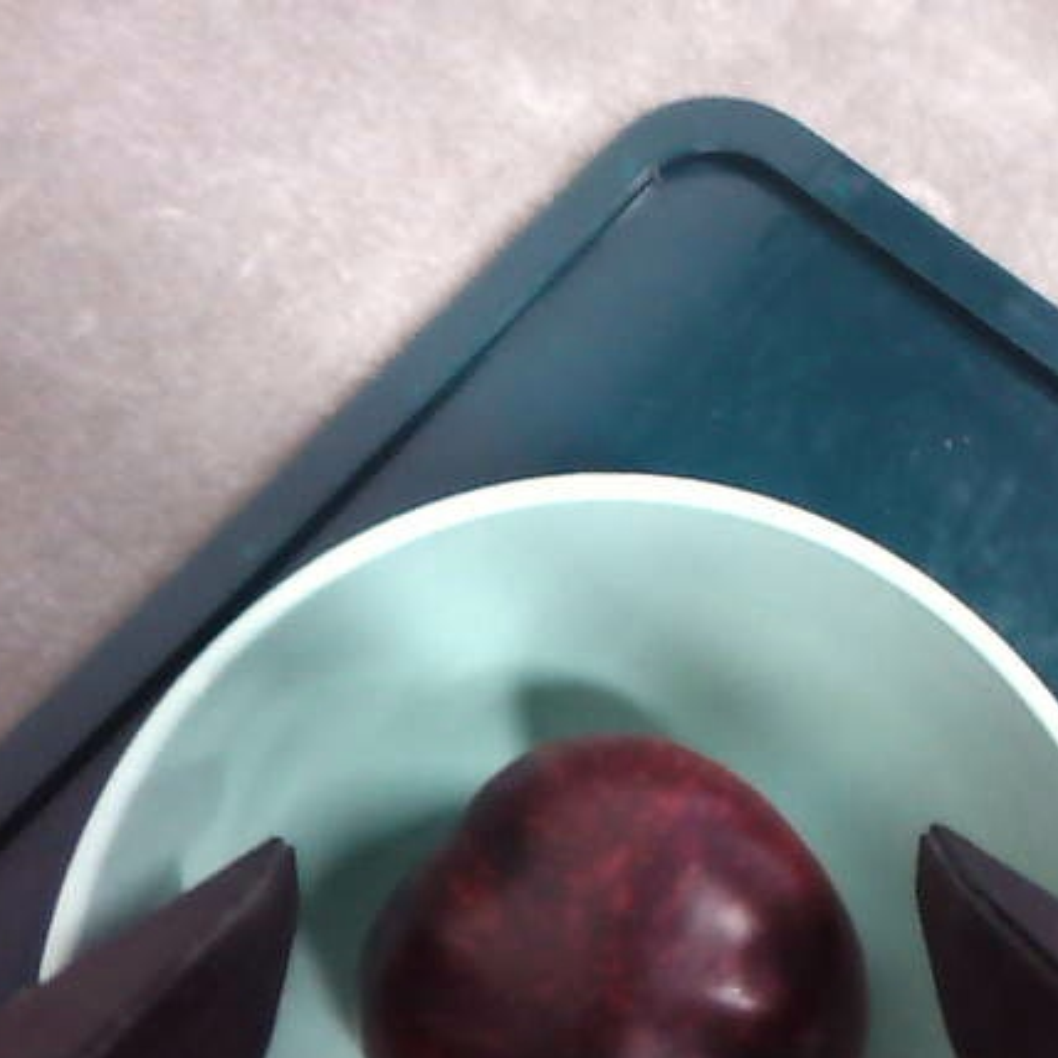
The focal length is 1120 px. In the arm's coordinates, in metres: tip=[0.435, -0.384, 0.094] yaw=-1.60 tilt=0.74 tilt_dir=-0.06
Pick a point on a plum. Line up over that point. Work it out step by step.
Plum: pixel (619, 965)
Going straight down, the gripper lands at: (620, 867)
Offset right in the picture ≈ -0.001 m
Offset up in the picture ≈ -0.010 m
Picture right, in the arm's axes = (cos(yaw), sin(yaw)) = (cos(-1.60), sin(-1.60)) = (-0.029, -1.000)
Picture up, in the arm's axes = (-sin(yaw), cos(yaw)) = (1.000, -0.029)
Move = offset right × picture right + offset up × picture up = -0.001 × (-0.029, -1.000) + (-0.010) × (1.000, -0.029) = (-0.010, 0.001) m
Target = tip + move = (0.435, -0.384) + (-0.010, 0.001) = (0.425, -0.383) m
Length of the move = √((-0.010)² + 0.001²) = 0.010 m
Lined up already (within 0.02 m)? 0.010 < 0.02, so yes
